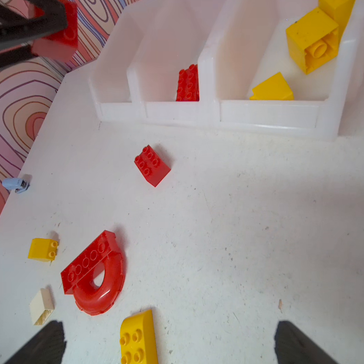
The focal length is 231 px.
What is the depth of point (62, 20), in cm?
18.6
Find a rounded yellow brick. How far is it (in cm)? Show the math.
Location: (138, 348)
Opposite edges: (121, 351), (156, 347)
Size in pixels = sqrt((156 - 121)**2 + (351 - 347)**2) = 35 px
Real size ~ 3.7 cm
Depth = focal length * real size / size in pixels = 231 * 3.7 / 35 = 24.4 cm
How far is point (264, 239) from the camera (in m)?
0.22
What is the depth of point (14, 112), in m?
0.68
